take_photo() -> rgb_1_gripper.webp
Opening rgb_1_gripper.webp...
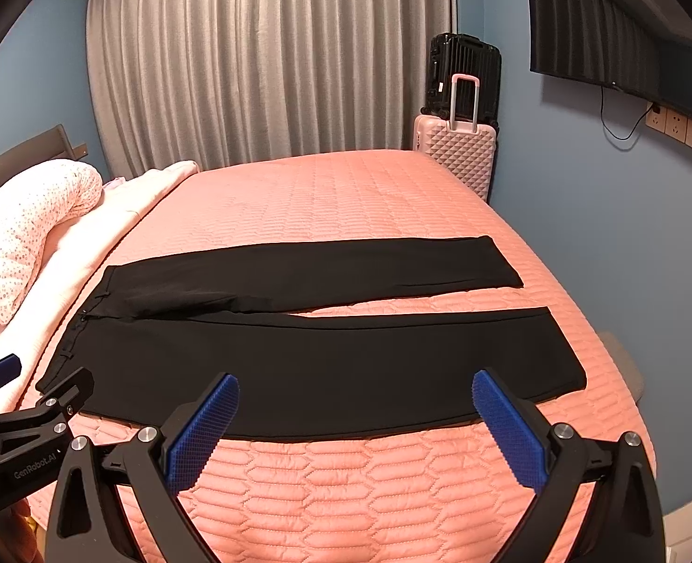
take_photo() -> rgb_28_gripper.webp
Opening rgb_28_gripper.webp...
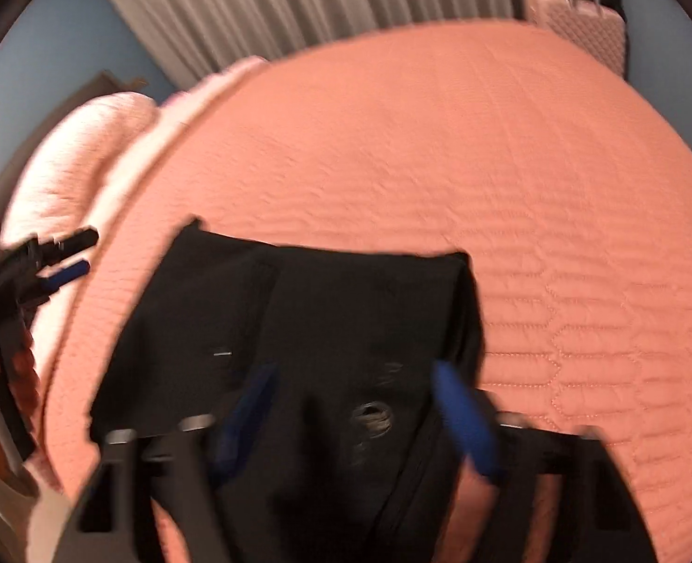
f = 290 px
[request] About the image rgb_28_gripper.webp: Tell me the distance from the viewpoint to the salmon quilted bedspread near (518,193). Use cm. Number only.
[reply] 14.4
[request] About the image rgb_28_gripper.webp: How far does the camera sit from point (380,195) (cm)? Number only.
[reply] 17.7
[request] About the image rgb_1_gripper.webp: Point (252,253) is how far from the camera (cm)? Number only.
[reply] 52.6
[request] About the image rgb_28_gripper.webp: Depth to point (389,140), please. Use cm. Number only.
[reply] 21.3
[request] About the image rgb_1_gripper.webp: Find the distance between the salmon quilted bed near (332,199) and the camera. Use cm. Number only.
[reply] 74.1
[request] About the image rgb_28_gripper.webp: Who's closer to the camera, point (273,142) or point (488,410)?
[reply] point (488,410)
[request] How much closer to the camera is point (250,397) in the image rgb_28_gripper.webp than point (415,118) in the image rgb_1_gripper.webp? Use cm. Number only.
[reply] 131.3
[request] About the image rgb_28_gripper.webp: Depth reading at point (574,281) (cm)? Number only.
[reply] 10.6
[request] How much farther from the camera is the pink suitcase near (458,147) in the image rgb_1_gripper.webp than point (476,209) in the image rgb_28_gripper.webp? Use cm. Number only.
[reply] 106.8
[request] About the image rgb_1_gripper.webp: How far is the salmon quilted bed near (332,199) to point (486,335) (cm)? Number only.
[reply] 53.6
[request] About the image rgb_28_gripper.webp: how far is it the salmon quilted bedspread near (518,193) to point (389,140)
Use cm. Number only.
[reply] 11.4
